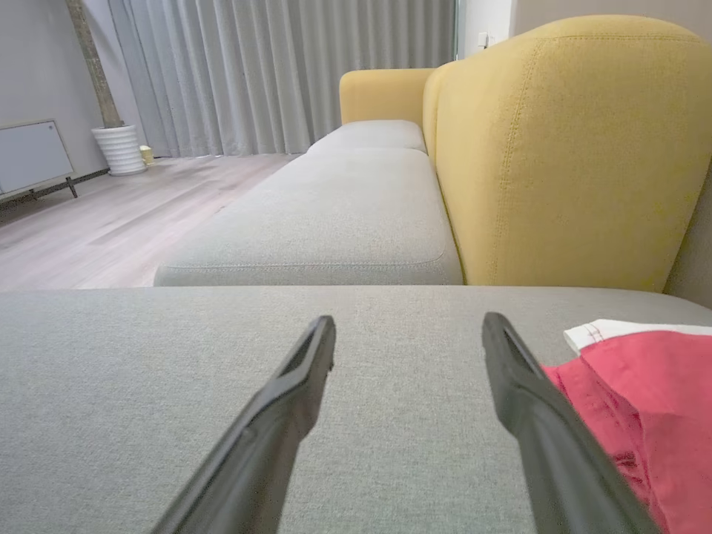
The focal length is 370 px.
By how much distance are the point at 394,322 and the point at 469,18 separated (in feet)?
9.43

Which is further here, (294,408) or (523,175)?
(523,175)

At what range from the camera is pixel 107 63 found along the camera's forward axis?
342.2 cm

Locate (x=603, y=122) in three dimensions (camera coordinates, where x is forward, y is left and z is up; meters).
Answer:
(0.436, -0.312, 0.184)

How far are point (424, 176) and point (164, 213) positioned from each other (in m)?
1.66

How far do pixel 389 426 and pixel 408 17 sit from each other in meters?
3.81

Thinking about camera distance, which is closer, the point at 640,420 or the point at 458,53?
the point at 640,420

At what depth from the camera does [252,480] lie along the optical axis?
6.3 centimetres

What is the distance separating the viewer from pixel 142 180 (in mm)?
3099

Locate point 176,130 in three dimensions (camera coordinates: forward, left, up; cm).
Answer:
(392.5, 174.8, 133.2)

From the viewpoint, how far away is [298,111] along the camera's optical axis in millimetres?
3682

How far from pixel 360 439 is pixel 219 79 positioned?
408.5cm

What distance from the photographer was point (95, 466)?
10.10 inches

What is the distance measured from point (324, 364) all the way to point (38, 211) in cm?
307.5

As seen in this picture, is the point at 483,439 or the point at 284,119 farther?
the point at 284,119

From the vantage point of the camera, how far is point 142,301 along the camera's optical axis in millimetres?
487

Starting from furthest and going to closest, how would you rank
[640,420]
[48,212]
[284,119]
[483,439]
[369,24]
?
[284,119] > [369,24] > [48,212] > [483,439] > [640,420]

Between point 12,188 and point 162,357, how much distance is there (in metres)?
2.66

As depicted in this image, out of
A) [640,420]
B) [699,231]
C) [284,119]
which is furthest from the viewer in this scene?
[284,119]

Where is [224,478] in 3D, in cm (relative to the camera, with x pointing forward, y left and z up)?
(6.2, 2.2, -3.6)

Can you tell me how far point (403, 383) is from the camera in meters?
0.29

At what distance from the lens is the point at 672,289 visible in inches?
20.48

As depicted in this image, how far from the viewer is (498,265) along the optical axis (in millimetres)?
561
